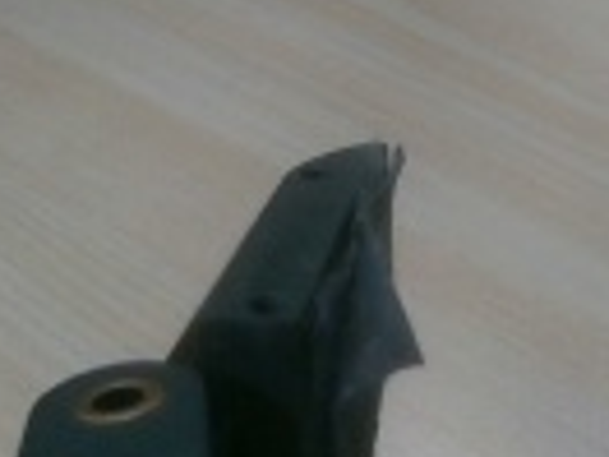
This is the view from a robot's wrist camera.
[request] Please tell me whether the spot at pixel (523,150) or the spot at pixel (514,11) is farther from the camera.
[reply] spot at pixel (514,11)
[request] What depth would a depth sensor at the camera report for the spot at pixel (89,316)? Give it in cm.
[reply] 18.0
[request] Compared with the spot at pixel (329,394), is the spot at pixel (89,99) closer to the camera?
[reply] No.
[request] I'm trying to figure out if the spot at pixel (565,330) or the spot at pixel (362,251) is closer to the camera. Which?
[reply] spot at pixel (362,251)
[request] Please compute the straight-line distance between the spot at pixel (565,330) and the spot at pixel (89,99). Give it in cm.
[reply] 11.7
[request] Please compute the straight-line distance between the spot at pixel (362,251) and the spot at pixel (514,11). Give it in cm.
[reply] 13.6
